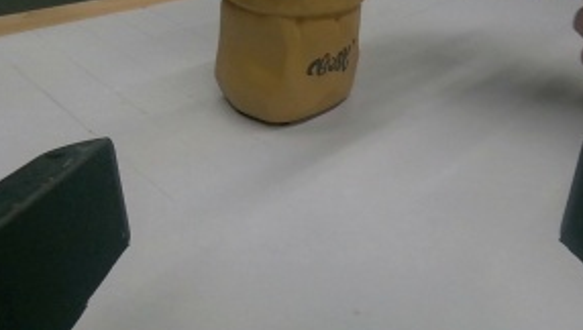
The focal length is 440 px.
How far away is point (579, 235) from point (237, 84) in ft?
0.623

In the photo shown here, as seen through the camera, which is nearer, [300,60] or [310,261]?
[310,261]

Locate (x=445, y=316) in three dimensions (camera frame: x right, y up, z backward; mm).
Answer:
(55, -54, -152)

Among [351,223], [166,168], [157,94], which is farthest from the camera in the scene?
[157,94]

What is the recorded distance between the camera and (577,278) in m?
0.167

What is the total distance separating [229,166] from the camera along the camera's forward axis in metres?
0.218

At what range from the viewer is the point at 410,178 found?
215 mm

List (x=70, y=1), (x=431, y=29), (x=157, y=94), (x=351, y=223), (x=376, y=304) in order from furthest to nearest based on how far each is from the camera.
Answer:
(x=70, y=1) > (x=431, y=29) > (x=157, y=94) > (x=351, y=223) > (x=376, y=304)

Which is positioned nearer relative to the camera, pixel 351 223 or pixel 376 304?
pixel 376 304

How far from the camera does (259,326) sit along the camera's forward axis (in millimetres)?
149

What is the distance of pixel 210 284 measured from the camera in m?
0.162

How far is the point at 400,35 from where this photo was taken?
0.365m

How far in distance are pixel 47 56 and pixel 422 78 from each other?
25.1 cm

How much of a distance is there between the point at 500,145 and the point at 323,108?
10.2cm

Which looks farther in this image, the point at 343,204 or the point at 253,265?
the point at 343,204

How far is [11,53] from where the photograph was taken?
305 mm

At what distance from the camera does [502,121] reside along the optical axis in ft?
0.862

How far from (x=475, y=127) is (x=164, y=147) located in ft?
0.576

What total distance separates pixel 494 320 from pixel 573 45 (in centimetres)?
32.1

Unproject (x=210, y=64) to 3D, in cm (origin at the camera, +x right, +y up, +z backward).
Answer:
(-5.4, 6.8, -30.7)

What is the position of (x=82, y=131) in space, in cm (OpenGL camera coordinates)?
(-10.8, 1.7, -23.7)

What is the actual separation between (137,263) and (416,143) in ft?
0.500

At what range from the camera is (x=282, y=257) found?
0.173 meters
